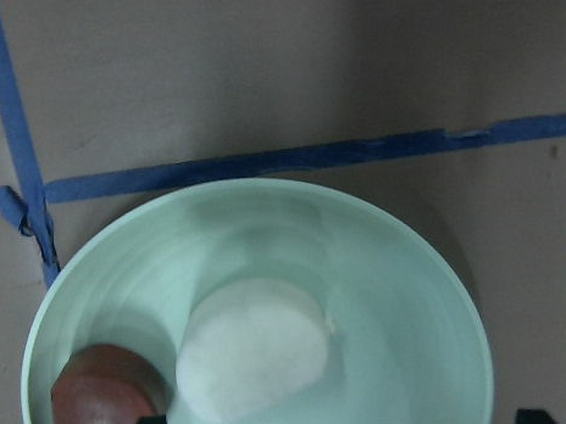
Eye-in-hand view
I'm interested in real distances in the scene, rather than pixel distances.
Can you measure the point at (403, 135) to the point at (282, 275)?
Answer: Looks like 3.1 in.
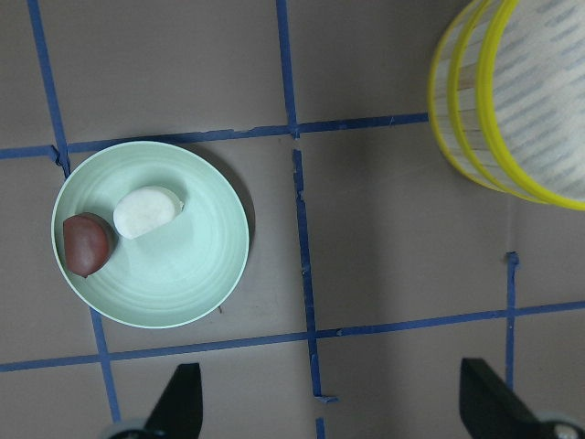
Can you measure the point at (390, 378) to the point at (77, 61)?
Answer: Looks like 19.4 in.
